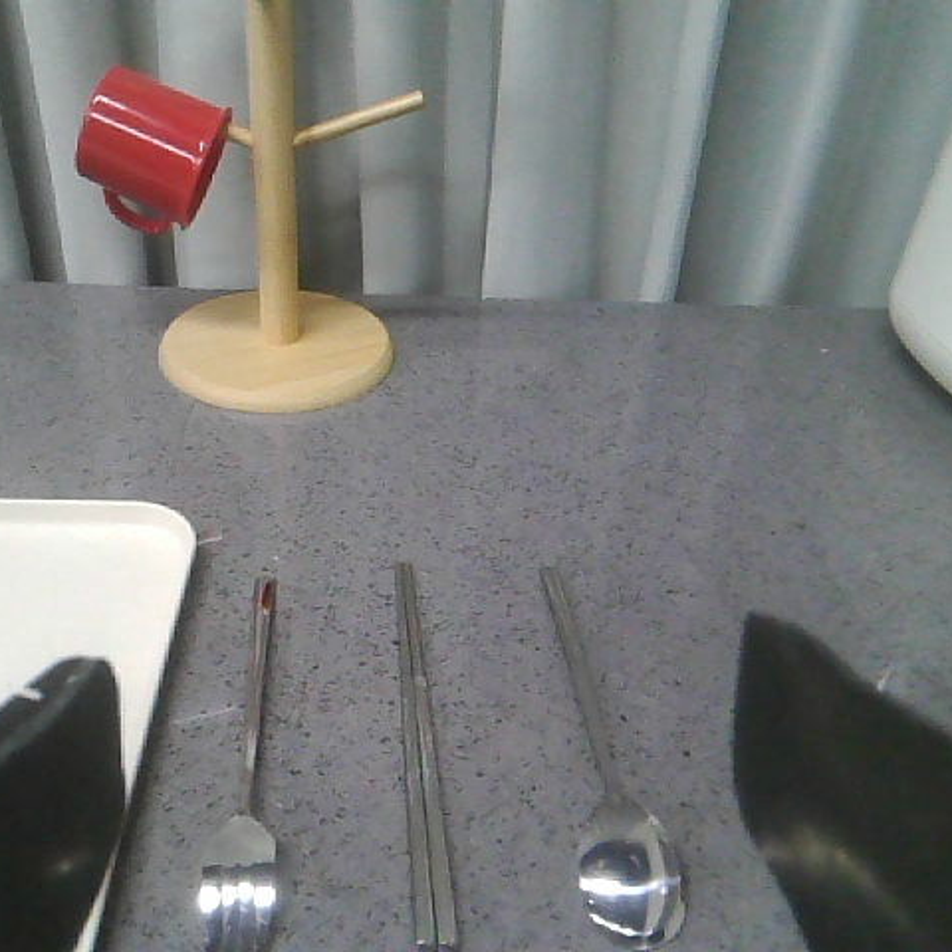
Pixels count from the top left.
Right now, the silver fork at pixel (238, 873) is 25cm from the gripper tips.
To center the spoon at pixel (627, 861) on the tool axis, the gripper moves 7cm to the right and 18cm down.
The axial distance from the jaws to the spoon at pixel (627, 861) is 17cm.
